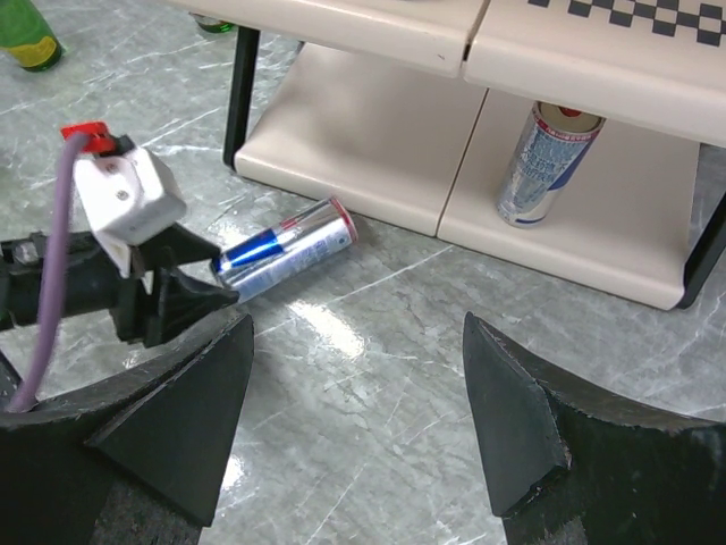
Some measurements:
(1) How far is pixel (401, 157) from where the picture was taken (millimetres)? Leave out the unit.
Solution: 473
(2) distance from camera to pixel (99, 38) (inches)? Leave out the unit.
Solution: 24
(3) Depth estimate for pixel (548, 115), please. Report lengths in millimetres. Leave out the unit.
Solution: 323
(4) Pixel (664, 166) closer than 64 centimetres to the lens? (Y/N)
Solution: Y
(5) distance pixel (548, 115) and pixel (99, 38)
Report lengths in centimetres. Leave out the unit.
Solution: 61
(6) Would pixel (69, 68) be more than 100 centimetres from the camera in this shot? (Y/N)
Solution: N
